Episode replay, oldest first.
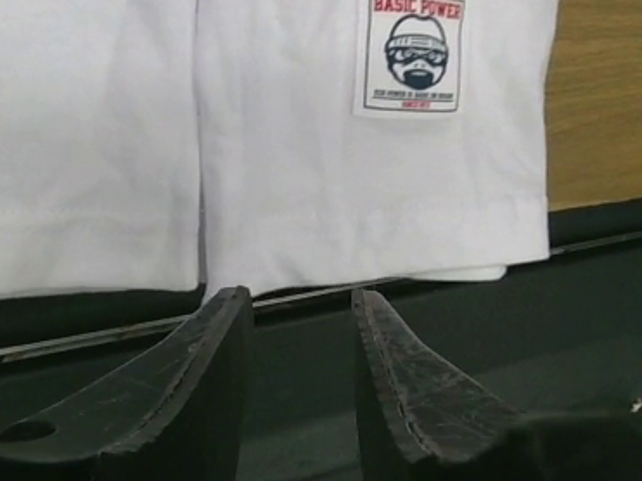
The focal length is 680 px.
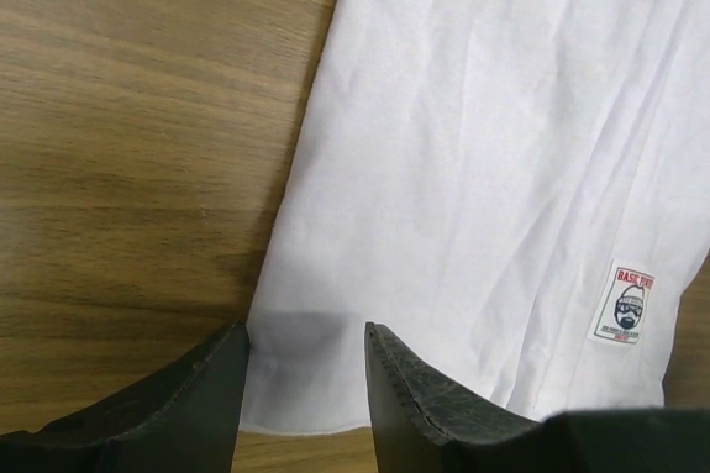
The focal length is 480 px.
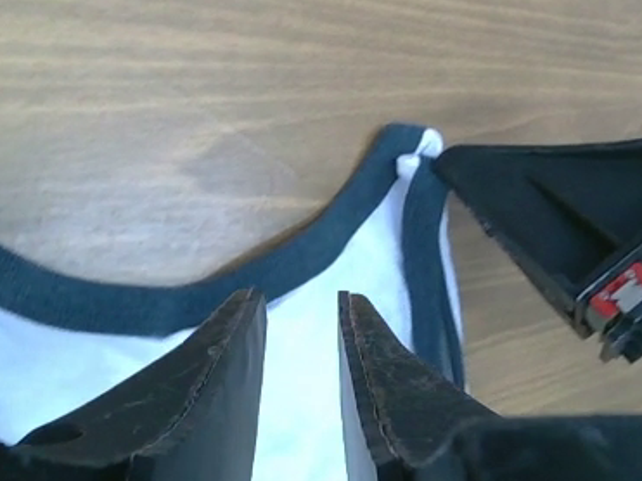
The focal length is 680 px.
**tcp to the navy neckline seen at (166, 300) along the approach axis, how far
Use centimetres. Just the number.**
4.0

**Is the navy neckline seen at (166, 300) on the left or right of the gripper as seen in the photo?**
left

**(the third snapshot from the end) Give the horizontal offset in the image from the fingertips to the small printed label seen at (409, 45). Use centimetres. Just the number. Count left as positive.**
-3.2

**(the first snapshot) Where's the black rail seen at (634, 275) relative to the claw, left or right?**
right

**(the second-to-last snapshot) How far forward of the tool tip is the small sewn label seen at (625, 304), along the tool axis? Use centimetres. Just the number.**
5.9

